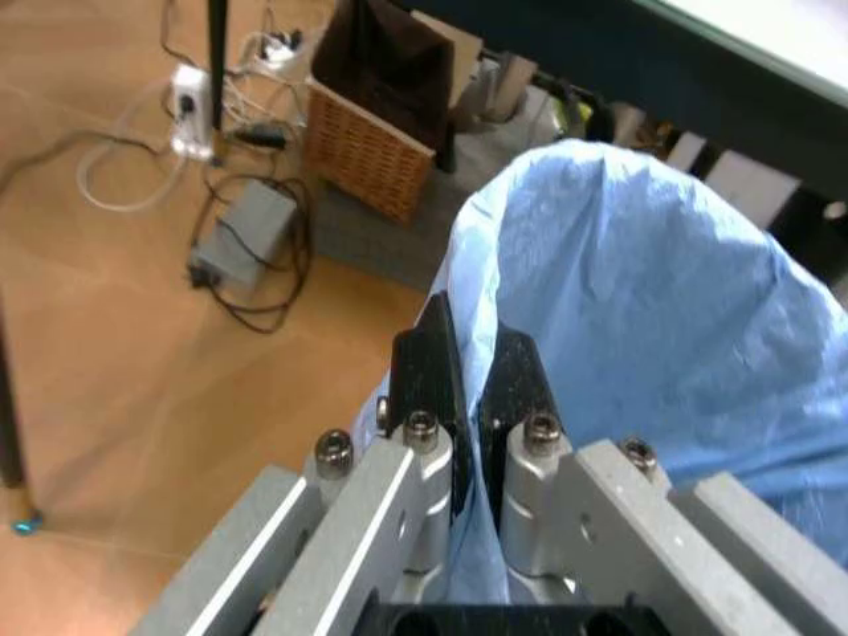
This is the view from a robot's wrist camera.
[request] width of the wicker basket?
[reply] approx. 17.1 cm
[request] In this picture, how far from the camera is the wicker basket?
[reply] approx. 97.8 cm
